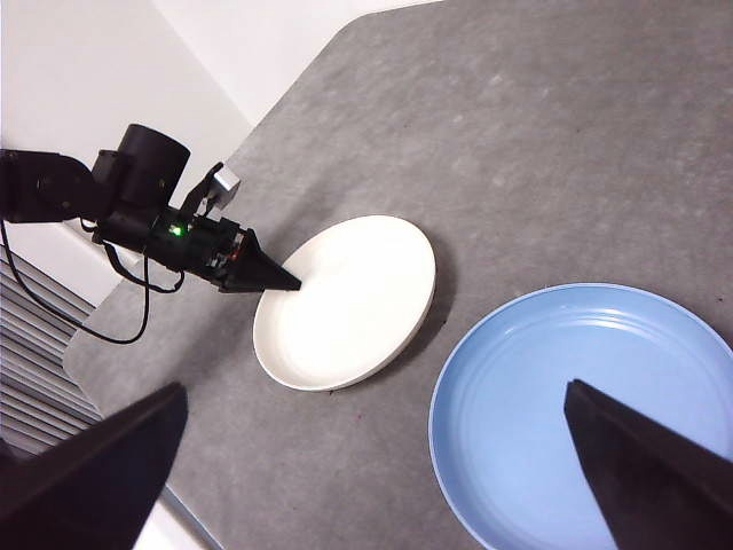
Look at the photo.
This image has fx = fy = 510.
1. From the camera, how far is the spot at pixel x=160, y=311?
A: 686 millimeters
B: 1342 millimeters
C: 2626 millimeters
A
2. Estimate how far from the lens the spot at pixel x=659, y=268 is.
A: 182 millimeters
B: 389 millimeters
B
3. I want to know how far the spot at pixel x=679, y=499 is from the spot at pixel x=160, y=311.
A: 689 millimeters
B: 5678 millimeters
C: 1392 millimeters
D: 2811 millimeters
A
4. How far does the spot at pixel x=307, y=24 lie from the point of view of this shot?
A: 1044 millimeters
B: 4470 millimeters
C: 1695 millimeters
D: 2752 millimeters
A
5. what is distance of the spot at pixel x=423, y=499 to the camera
A: 257 millimeters
B: 371 millimeters
B
6. For this image, determine the depth of the spot at pixel x=679, y=499.
A: 55 millimeters
B: 37 millimeters
C: 83 millimeters
C
